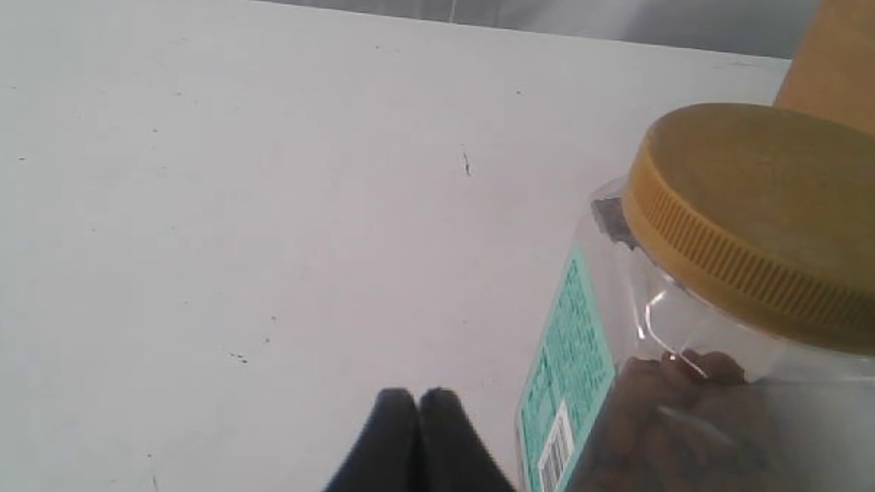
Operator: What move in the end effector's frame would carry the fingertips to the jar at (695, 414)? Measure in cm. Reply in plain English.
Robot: The fingertips will meet the jar at (695, 414) after a gripper-frame move of 7.3 centimeters to the right, 3.4 centimeters down and 6.0 centimeters forward.
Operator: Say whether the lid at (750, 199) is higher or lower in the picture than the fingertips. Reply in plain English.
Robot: The lid at (750, 199) is higher in the picture.
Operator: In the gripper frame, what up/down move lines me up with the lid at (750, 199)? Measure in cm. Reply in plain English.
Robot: For the arm to point straight at the lid at (750, 199), its up/down shift in the gripper's frame is 2.0 centimeters up.
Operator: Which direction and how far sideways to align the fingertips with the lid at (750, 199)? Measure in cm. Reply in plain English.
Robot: With respect to the gripper tips, the lateral displacement of the lid at (750, 199) is 8.5 centimeters to the right.
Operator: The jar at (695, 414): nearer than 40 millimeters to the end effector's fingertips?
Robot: No.
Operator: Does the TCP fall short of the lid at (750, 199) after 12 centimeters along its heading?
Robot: No.
